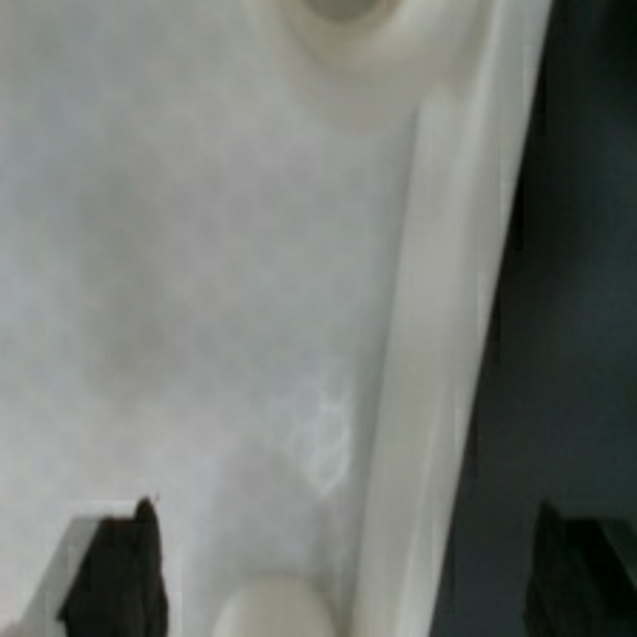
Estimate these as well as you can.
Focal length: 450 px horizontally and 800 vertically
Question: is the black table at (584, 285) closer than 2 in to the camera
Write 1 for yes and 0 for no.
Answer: 0

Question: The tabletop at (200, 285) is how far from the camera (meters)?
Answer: 0.095 m.

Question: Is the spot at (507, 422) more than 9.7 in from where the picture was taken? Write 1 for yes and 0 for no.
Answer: 0

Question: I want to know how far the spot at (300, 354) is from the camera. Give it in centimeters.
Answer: 9.9 cm.

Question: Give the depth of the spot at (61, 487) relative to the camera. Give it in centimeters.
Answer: 10.6 cm.

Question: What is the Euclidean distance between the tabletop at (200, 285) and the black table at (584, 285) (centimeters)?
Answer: 8.6 cm.

